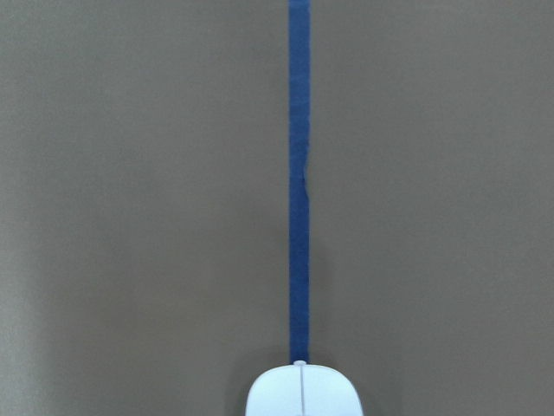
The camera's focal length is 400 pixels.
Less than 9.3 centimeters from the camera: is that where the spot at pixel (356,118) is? nope
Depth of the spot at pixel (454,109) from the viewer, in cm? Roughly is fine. Maybe 19 centimeters.
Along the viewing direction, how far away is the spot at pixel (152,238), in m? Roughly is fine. Roughly 0.21 meters from the viewpoint.
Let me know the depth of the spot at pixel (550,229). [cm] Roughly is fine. Depth: 19 centimeters.
